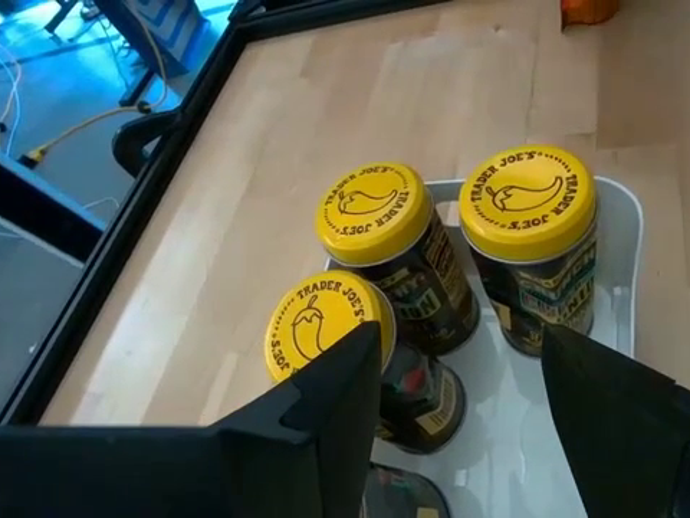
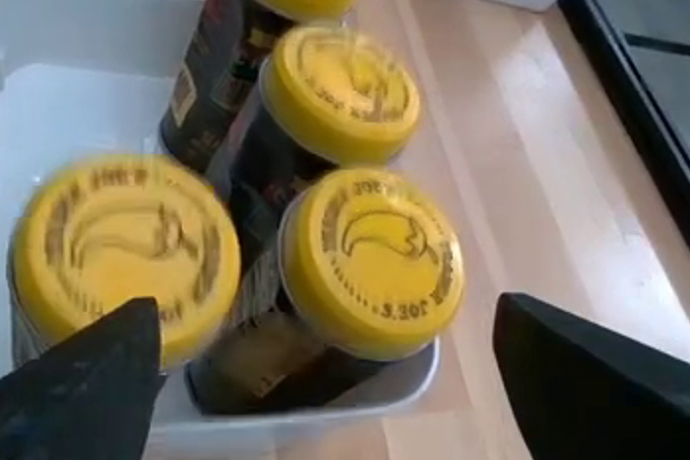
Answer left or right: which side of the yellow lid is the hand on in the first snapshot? Left.
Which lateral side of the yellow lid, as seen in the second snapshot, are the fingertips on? Right.
